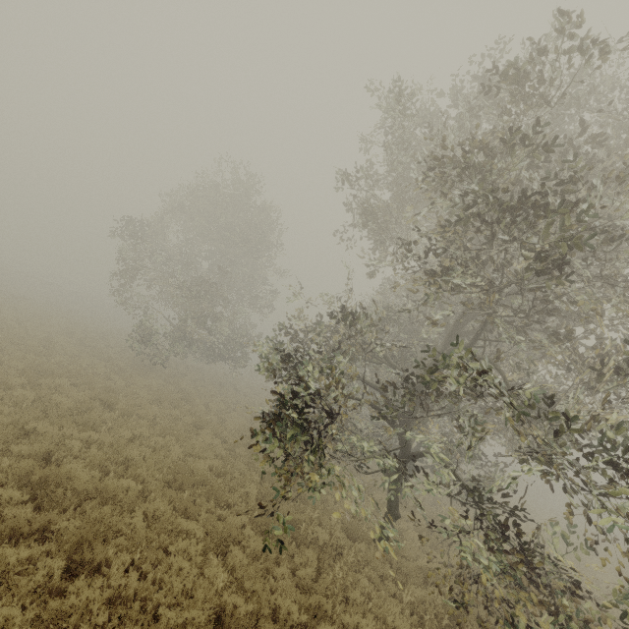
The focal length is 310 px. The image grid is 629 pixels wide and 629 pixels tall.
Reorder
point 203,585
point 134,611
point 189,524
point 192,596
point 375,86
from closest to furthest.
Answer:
1. point 134,611
2. point 192,596
3. point 203,585
4. point 189,524
5. point 375,86

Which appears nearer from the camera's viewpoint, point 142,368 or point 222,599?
point 222,599

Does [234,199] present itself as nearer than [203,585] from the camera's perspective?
No

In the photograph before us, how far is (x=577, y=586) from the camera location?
5.98 m

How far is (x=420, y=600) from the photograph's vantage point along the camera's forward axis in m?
8.04

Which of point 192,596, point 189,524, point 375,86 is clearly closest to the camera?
point 192,596

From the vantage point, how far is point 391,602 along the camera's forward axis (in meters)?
7.50

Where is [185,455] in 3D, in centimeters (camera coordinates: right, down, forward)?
(-462, 504, 1123)

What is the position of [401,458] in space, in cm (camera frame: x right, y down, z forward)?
(283, 469, 1023)

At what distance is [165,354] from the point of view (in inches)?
795

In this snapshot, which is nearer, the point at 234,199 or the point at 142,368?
the point at 142,368

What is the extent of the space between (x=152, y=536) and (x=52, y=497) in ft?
7.08

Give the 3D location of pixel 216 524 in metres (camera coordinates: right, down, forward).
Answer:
(-2.29, 4.91, 7.36)

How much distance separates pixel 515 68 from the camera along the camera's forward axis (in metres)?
5.89

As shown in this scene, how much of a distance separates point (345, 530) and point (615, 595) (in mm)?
6509

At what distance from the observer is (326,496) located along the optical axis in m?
11.8

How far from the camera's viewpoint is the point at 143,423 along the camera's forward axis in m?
12.1

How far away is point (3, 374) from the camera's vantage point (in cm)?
1125

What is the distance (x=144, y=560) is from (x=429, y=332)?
33.1 ft

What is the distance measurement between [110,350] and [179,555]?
63.9 feet

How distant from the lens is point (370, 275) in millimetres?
12219

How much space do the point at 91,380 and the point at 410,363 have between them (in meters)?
14.1
